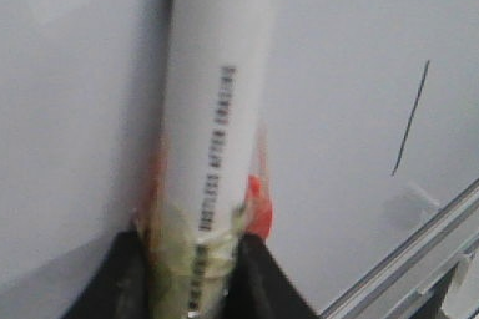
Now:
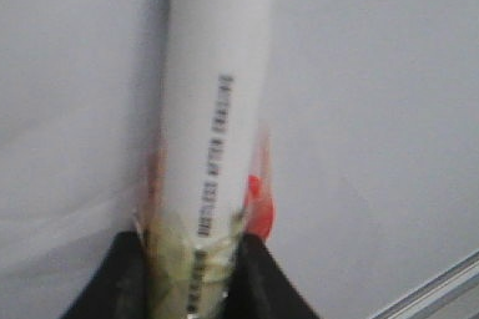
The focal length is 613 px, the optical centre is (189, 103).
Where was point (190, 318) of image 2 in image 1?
moved
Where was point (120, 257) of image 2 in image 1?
on the gripper
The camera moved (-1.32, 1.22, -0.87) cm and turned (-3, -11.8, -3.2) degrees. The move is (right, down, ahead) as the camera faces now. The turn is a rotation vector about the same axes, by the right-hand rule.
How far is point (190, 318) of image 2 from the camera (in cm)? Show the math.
Match in image 1: it moved, so can't triangulate
Depth by eye ≈ 10.0 cm
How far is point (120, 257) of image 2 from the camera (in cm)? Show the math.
Match in image 1: it moves with the camera, so can't triangulate
Depth by eye ≈ 10.0 cm
